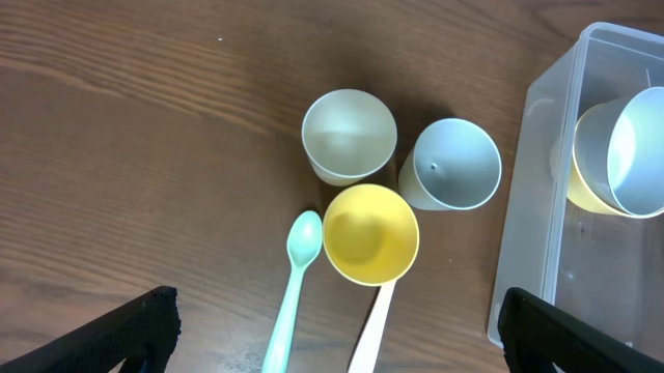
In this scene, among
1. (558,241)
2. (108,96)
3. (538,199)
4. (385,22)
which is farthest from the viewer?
(385,22)

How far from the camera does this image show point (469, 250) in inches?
13.74

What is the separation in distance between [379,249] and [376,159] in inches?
3.61

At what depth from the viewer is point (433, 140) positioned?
311mm

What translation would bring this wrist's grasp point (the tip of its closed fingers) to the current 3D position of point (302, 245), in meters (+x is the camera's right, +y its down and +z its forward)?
(-0.029, 0.022, 0.231)

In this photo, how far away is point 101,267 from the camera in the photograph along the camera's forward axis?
31.1 cm

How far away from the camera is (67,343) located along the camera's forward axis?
2.43 inches

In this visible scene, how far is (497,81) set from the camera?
0.394 meters

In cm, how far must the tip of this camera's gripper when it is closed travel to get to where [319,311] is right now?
24.3

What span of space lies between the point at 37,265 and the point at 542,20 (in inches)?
24.16

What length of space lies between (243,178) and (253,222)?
4.6 cm

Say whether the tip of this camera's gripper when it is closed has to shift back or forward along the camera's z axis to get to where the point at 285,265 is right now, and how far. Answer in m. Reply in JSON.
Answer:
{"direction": "forward", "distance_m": 0.233}

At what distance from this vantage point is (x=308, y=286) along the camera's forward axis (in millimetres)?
326

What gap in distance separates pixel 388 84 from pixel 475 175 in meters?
0.146

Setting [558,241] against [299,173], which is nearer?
[558,241]

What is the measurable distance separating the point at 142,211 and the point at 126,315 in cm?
28.8

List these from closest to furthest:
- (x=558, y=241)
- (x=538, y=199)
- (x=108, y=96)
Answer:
(x=558, y=241), (x=538, y=199), (x=108, y=96)

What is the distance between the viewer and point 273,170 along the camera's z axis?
34.6 cm

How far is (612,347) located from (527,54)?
43.4 centimetres

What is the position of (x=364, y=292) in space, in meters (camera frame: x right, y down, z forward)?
(0.030, 0.104, 0.330)

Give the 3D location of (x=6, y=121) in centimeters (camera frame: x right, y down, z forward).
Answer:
(-32.3, -6.5, 33.0)

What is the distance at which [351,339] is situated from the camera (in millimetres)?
320

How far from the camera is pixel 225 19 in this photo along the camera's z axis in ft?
1.234

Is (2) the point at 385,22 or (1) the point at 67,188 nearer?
(1) the point at 67,188

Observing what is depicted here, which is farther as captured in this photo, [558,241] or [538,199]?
[538,199]

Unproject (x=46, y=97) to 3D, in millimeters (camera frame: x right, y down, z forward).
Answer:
(-293, -91, 339)

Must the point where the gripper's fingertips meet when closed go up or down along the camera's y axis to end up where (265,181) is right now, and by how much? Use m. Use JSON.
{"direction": "up", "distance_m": 0.039}
